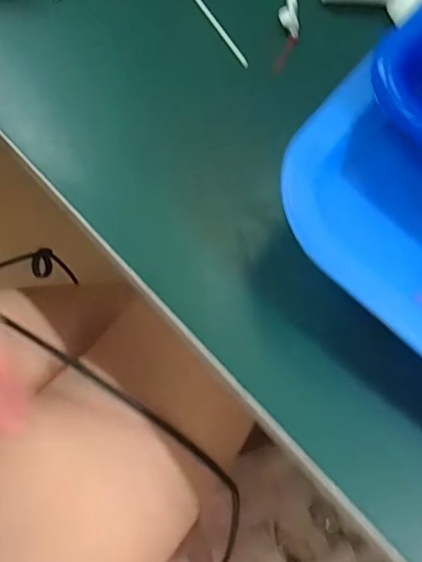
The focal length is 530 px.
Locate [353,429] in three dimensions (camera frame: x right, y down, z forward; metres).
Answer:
(0.059, 0.060, 0.249)

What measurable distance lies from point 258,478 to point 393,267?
0.48 meters

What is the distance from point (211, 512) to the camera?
1.924 ft

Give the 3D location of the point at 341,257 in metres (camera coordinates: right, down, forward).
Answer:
(0.044, -0.009, 0.187)

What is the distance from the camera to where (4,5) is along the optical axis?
0.933 ft

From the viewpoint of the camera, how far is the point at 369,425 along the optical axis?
0.803ft

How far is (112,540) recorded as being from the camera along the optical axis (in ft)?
1.17

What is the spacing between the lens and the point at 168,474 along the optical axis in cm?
36.3

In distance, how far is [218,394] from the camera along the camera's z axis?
0.43 m

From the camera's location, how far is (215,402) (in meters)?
0.43

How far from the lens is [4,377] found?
0.20 metres

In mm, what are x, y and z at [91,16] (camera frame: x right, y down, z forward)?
(-76, -168, 310)

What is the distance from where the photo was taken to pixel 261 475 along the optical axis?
2.057ft
